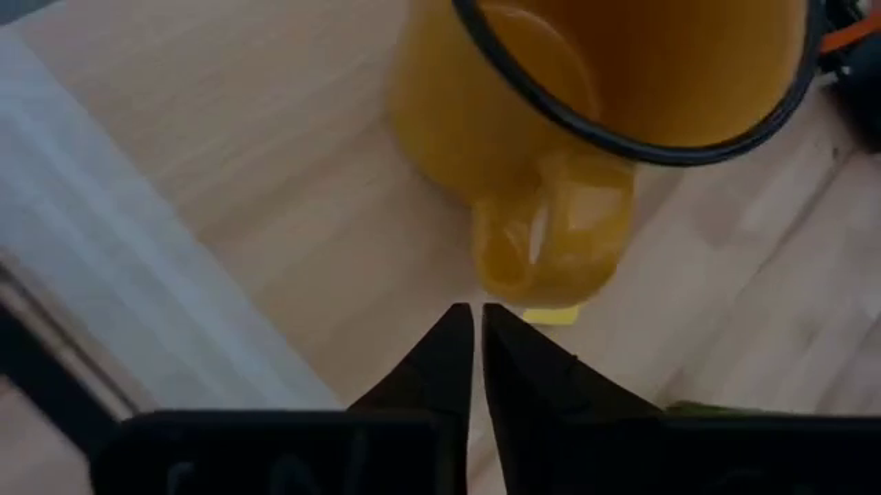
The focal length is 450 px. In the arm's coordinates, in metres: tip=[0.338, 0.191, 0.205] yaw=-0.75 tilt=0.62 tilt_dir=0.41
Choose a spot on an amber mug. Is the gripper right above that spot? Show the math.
Amber mug: at (600, 61)
Spot straight below the gripper: (422, 337)
Gap right in the image ≈ 0.070 m
Gap up in the image ≈ 0.114 m
Image right, in the arm's axes = (cos(yaw), sin(yaw)) = (cos(-0.75), sin(-0.75)) = (0.732, -0.682)
Image up, in the arm's axes = (-sin(yaw), cos(yaw)) = (0.682, 0.732)
Move = gap right × image right + gap up × image up = 0.070 × (0.732, -0.682) + 0.114 × (0.682, 0.732) = (0.129, 0.036) m
Target = tip + move = (0.338, 0.191) + (0.129, 0.036) = (0.467, 0.227) m
Distance to move = √(0.129² + 0.036²) = 0.134 m
Lined up (within 0.02 m)? 0.134 ≥ 0.02, so no
